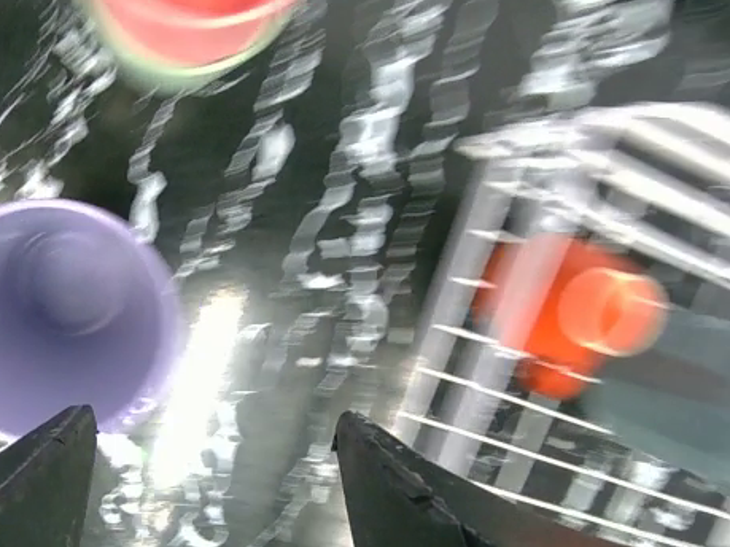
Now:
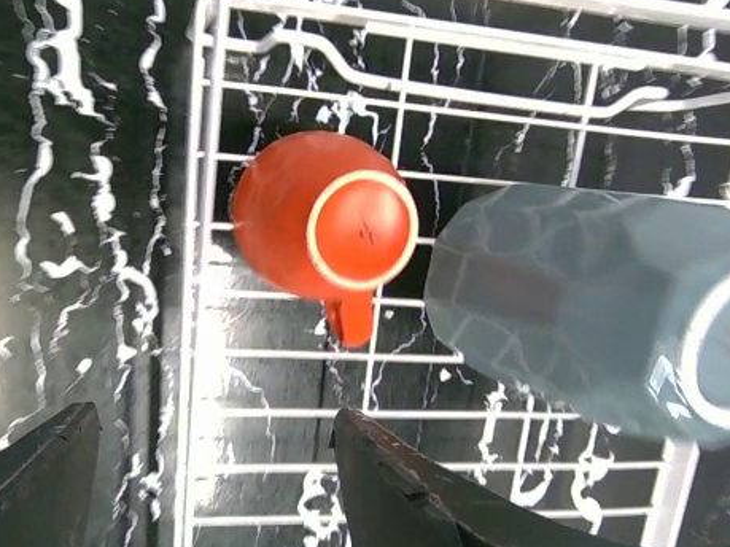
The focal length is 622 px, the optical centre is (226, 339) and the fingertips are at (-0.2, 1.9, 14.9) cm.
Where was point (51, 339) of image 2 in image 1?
[286, 334]
